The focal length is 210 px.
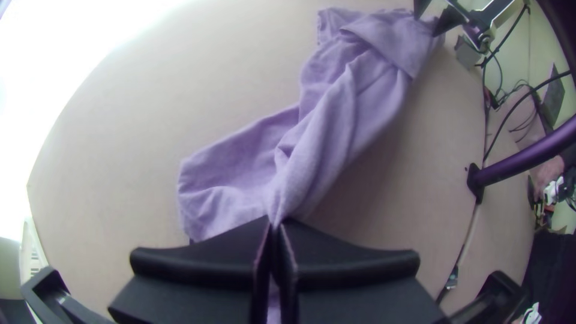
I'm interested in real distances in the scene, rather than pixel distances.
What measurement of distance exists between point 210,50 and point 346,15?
0.25 meters

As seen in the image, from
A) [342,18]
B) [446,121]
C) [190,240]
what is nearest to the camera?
[190,240]

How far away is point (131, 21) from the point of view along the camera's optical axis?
0.35 meters

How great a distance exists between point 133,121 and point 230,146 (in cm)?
16.9

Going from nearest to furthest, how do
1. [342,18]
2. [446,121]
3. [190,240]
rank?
[190,240] < [446,121] < [342,18]

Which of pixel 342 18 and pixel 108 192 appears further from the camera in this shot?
pixel 342 18

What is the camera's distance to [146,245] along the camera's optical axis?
0.645 feet

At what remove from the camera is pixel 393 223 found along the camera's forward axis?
201 millimetres

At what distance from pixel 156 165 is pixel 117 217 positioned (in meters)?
0.09

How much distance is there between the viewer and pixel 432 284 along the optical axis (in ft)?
0.57

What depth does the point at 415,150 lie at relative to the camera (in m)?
0.23

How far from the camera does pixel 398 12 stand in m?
0.27

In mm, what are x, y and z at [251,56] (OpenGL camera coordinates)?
(-32, 160, -273)

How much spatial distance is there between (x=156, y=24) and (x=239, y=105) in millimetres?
335

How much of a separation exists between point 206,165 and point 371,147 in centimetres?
18.7

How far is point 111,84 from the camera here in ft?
0.91

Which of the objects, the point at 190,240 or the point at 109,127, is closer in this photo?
the point at 190,240

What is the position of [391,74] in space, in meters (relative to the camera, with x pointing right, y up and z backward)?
(0.172, 0.133, -0.245)

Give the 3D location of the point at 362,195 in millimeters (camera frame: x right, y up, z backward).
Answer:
(97, -33, -211)

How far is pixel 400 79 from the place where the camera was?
0.24 meters

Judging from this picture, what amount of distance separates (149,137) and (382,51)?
0.36 metres

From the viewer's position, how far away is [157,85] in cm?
26.4

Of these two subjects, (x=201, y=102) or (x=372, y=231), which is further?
(x=201, y=102)
